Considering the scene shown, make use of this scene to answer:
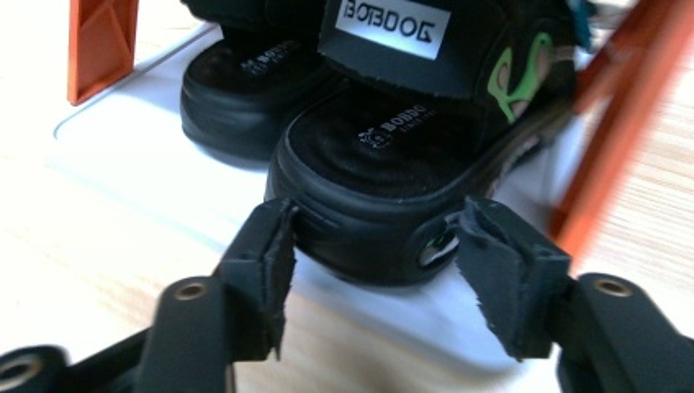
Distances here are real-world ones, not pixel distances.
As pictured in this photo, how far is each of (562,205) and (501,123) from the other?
0.043m

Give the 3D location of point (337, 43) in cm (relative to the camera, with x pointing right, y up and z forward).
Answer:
(-0.2, 4.4, 10.3)

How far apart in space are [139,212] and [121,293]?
1.46 inches

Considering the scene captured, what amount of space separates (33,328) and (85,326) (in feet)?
0.059

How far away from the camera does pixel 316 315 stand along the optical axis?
12.4 centimetres

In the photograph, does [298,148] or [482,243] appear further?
[298,148]

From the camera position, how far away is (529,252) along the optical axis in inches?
2.67

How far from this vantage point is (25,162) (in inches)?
6.90

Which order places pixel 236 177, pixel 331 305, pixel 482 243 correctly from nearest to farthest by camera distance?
1. pixel 482 243
2. pixel 331 305
3. pixel 236 177

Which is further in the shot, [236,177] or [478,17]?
[236,177]

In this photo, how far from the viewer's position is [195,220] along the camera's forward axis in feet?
0.466

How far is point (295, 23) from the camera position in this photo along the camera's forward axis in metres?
0.163

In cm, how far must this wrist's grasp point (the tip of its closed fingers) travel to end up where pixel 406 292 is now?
3.1

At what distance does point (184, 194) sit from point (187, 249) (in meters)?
0.023

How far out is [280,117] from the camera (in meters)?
0.140

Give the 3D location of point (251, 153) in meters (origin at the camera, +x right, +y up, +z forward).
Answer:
(-0.039, 0.018, 0.146)

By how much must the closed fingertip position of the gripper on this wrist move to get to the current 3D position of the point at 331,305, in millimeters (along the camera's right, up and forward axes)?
(-14, -32, 12)

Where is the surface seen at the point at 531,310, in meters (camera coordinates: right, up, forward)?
(0.036, -0.022, 0.069)

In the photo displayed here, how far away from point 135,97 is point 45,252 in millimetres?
93

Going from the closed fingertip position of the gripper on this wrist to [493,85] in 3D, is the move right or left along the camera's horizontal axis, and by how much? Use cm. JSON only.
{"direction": "right", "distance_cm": 3.5}

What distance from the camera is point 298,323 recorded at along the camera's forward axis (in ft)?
0.400

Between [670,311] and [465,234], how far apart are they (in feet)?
0.309

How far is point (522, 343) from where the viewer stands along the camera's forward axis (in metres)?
0.072

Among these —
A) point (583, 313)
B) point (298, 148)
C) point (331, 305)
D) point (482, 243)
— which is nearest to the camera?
point (583, 313)

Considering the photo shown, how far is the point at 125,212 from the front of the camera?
154 mm

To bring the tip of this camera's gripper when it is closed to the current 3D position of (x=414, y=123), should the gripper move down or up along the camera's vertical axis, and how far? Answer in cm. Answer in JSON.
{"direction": "up", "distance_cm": 3.0}
